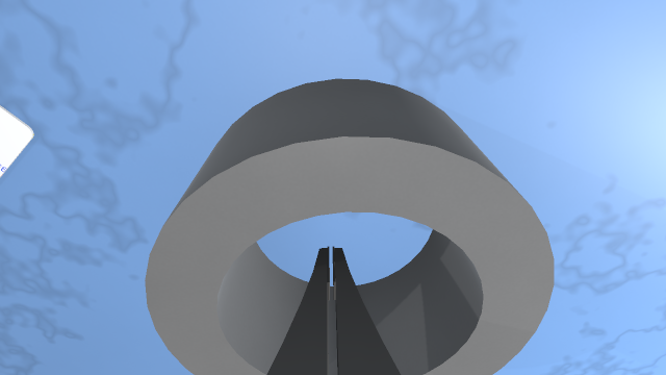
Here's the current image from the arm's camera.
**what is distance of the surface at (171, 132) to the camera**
0.121 m.

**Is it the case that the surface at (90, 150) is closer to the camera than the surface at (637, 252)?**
Yes.

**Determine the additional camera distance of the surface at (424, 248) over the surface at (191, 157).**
0.023 m.

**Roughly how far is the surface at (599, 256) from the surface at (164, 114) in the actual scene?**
0.188 m.

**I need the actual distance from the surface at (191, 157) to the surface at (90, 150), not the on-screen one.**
0.036 m.

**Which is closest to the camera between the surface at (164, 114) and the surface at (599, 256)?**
The surface at (164, 114).

